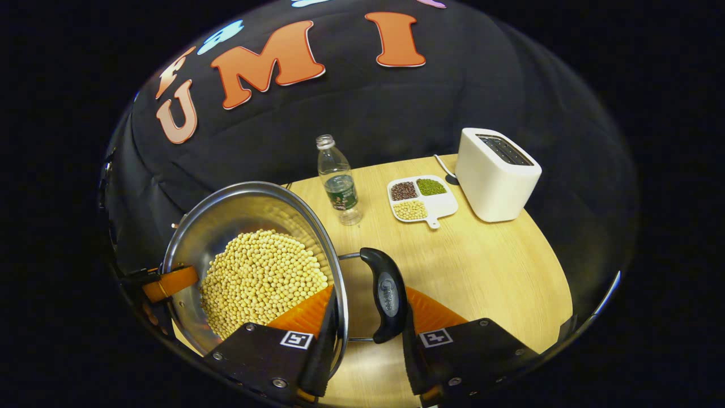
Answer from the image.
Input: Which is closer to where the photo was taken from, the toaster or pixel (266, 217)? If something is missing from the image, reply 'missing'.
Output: pixel (266, 217)
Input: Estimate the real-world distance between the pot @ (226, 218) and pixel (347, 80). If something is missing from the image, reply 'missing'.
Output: 0.470 m
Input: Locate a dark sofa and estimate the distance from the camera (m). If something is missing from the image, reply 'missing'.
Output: missing
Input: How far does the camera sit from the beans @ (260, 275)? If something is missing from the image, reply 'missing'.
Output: 0.181 m
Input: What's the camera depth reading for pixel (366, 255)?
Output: 0.135 m
